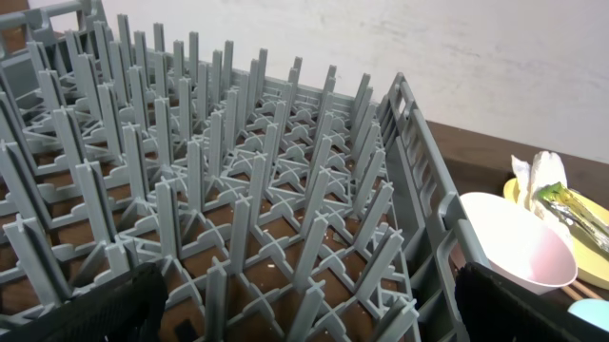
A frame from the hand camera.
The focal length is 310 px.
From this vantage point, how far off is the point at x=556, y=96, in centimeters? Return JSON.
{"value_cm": 55.8}
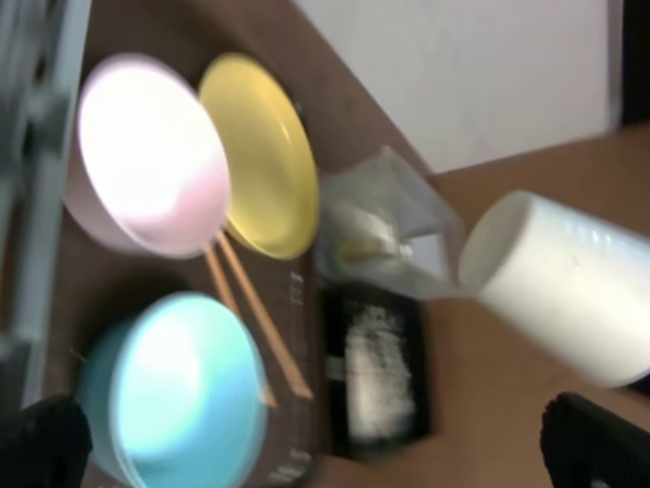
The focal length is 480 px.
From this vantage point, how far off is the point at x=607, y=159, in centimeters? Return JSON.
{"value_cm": 88.2}
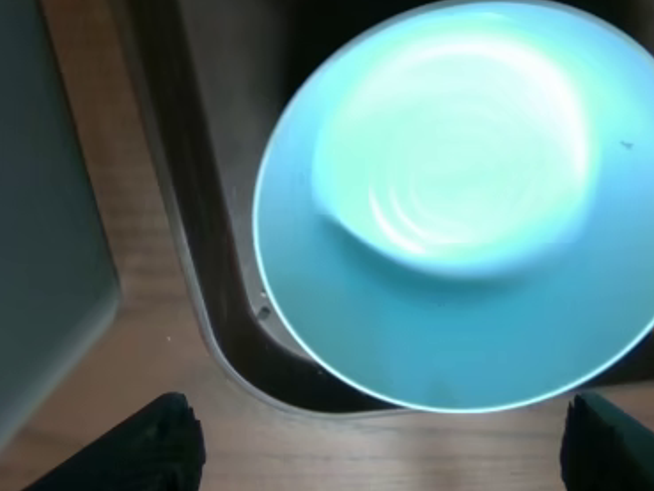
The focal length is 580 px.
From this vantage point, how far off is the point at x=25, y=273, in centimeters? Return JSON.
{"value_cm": 16.8}
